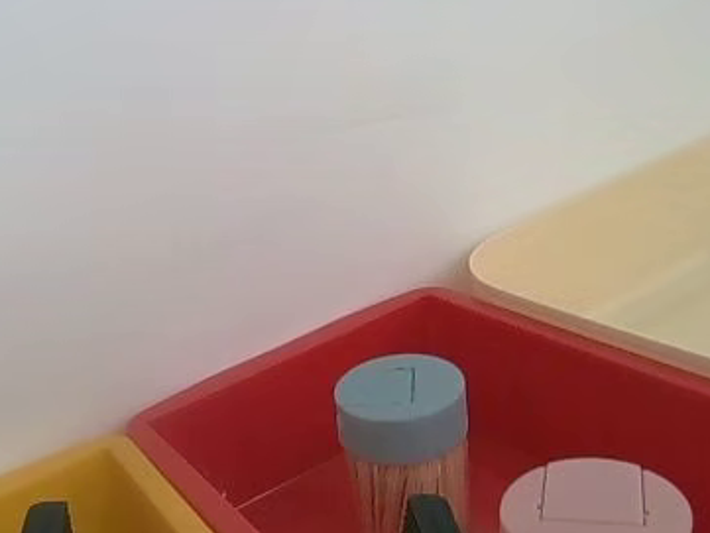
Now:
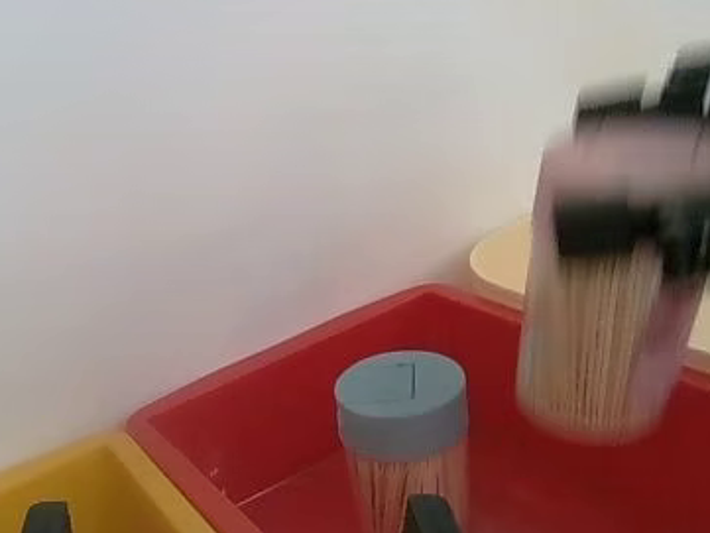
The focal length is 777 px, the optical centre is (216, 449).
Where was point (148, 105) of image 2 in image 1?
[148, 109]
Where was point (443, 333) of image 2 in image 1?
[442, 335]
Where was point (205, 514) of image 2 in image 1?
[205, 517]
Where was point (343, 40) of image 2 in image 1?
[342, 44]
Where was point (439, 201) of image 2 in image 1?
[438, 204]
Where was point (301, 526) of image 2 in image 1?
[302, 528]
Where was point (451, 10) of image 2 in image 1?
[450, 14]
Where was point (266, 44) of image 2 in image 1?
[265, 48]
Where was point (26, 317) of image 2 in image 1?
[27, 321]
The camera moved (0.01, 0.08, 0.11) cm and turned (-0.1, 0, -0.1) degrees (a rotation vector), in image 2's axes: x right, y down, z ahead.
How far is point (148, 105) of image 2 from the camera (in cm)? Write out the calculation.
In image 1: (148, 109)
Lens distortion: small
With the camera's turn undone = (148, 109) rotated by (0.1, 0, 0.1) degrees = (149, 107)
Parallax in y = 107 - 105 = 2 px, too small to triangulate
Depth by eye ~ 31.7 cm
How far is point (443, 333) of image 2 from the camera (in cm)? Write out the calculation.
In image 1: (442, 335)
Lens distortion: small
With the camera's turn undone = (442, 335) rotated by (0.1, 0, 0.1) degrees = (442, 334)
Parallax in x = 442 - 443 = -1 px, too small to triangulate
Depth by eye ~ 40.5 cm
